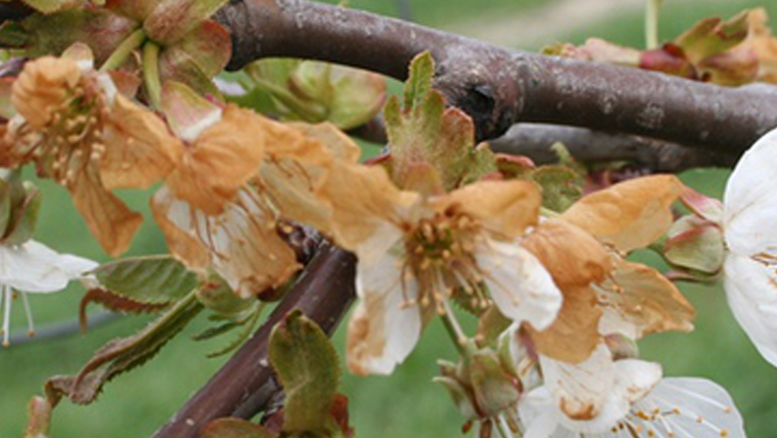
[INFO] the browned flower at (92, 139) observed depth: 0.23 m
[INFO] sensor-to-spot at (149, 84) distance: 0.24 m
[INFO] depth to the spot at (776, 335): 0.26 m
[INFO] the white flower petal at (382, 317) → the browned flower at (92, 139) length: 0.04 m
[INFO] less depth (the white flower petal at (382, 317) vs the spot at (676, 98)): The white flower petal at (382, 317)
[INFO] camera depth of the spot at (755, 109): 0.29 m
